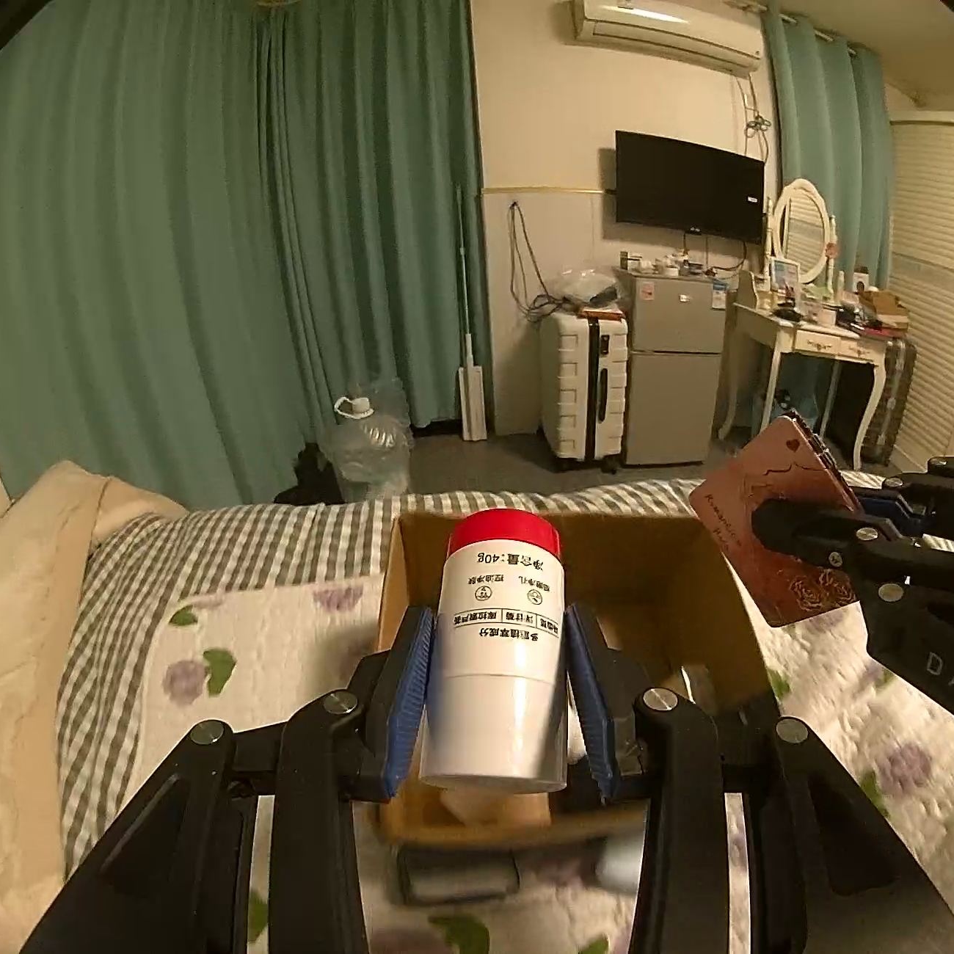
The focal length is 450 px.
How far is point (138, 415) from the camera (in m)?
0.923
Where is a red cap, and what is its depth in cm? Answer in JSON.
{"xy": [505, 530], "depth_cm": 12.5}
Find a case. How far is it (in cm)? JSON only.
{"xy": [739, 495], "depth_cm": 14.9}
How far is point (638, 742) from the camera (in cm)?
7.1
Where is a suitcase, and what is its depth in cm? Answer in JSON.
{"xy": [583, 390], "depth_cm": 164.1}
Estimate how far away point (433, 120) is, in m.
1.411
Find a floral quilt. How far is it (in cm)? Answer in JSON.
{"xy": [257, 661], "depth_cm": 31.0}
